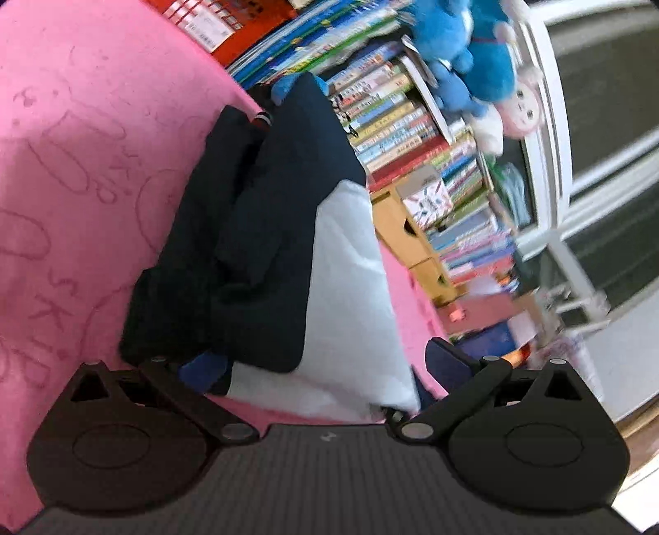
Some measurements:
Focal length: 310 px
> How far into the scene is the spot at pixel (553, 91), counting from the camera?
About 52.9 cm.
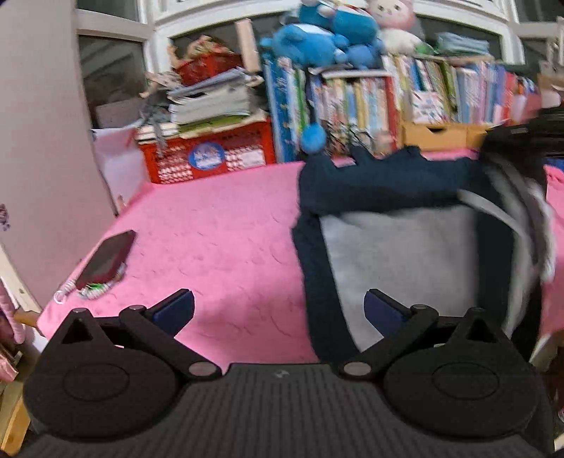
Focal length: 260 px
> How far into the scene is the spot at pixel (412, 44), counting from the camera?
About 56.1 cm.
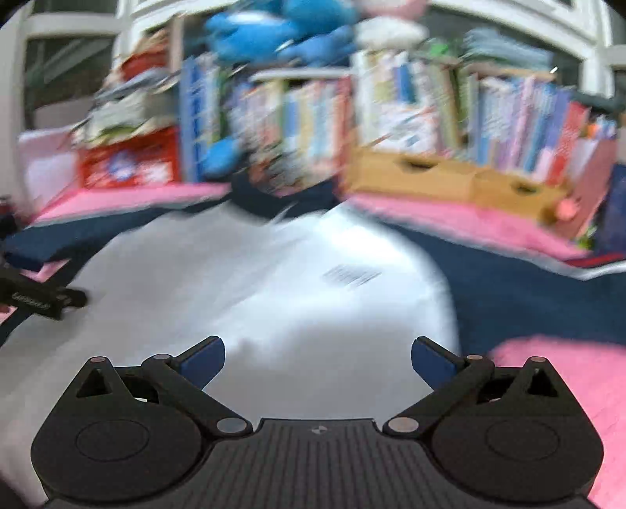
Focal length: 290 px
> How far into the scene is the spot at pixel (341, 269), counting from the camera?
About 25.7 cm.
